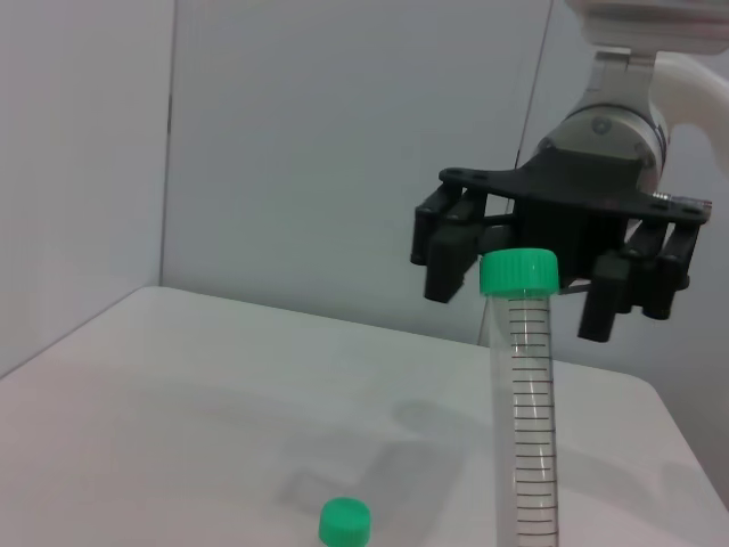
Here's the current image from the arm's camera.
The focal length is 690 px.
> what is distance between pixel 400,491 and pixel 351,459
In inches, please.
1.9in
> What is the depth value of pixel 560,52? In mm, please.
687mm
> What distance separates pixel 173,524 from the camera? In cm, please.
43.1cm
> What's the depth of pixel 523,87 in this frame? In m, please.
0.702m
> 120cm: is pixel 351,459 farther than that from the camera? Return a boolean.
false
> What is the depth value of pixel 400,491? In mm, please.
502mm
